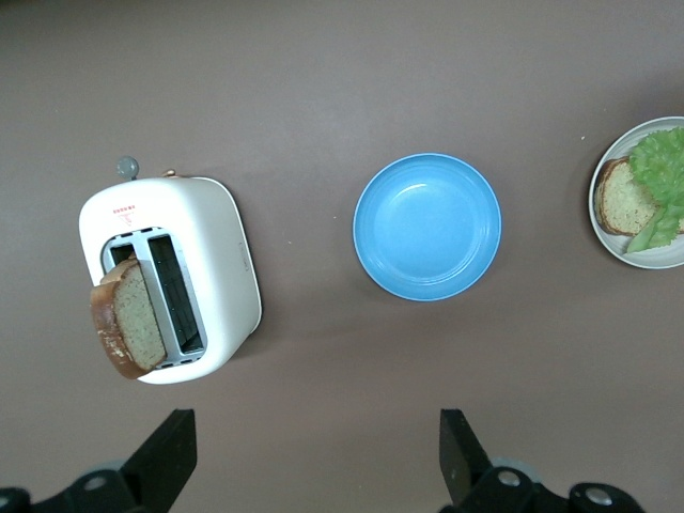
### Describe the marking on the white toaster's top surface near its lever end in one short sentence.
There is a small patch of red printing on the white surface.

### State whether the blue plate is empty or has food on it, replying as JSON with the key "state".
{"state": "empty"}

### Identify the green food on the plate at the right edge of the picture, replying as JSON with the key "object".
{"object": "lettuce"}

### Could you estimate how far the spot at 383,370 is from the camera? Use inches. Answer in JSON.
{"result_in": 24}

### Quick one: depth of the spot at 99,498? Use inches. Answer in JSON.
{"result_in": 4}

